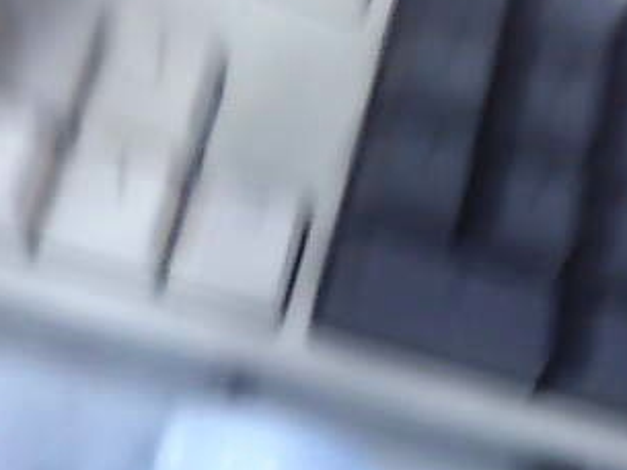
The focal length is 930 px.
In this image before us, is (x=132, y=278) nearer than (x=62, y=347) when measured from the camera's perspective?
Yes

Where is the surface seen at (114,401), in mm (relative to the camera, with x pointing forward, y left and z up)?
(161, 35, -29)

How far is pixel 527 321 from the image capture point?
14.7 cm

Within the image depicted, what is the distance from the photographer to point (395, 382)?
0.144 metres

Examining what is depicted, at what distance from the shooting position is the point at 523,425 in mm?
147

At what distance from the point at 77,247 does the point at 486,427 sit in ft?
0.227

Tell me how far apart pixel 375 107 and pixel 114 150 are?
0.135 feet

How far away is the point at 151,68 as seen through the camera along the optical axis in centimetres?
14.4

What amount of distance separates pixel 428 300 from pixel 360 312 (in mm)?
11

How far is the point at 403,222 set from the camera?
0.478ft

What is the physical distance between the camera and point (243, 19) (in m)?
0.149

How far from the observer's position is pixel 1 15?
0.460 ft

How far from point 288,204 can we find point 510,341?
0.135 feet

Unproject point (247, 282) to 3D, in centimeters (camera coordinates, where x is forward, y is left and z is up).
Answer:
(14.0, 1.0, -0.7)

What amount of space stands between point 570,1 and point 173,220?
77 millimetres

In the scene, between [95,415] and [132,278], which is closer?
[132,278]

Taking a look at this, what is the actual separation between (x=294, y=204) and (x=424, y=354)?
3.1cm

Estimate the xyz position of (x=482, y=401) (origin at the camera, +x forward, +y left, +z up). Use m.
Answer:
(0.146, -0.027, -0.026)

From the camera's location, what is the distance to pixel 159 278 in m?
0.138

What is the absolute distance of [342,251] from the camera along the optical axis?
14.4cm

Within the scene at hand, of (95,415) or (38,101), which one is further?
(95,415)
